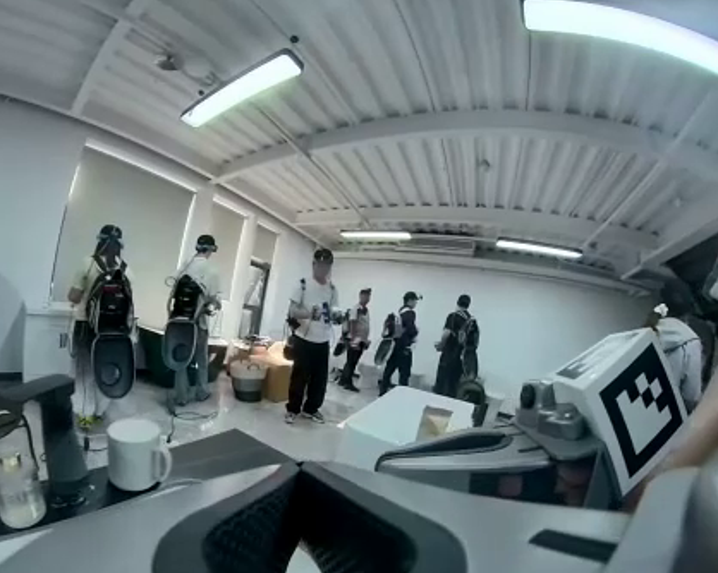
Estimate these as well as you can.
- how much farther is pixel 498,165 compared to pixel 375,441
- 1.48m
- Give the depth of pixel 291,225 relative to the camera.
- 4.72m
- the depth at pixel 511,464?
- 0.12m
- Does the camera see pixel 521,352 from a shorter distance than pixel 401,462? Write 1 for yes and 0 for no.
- 0
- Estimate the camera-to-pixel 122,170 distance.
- 2.15m
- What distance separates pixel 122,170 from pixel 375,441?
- 3.63m
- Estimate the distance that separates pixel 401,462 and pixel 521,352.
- 5.01m
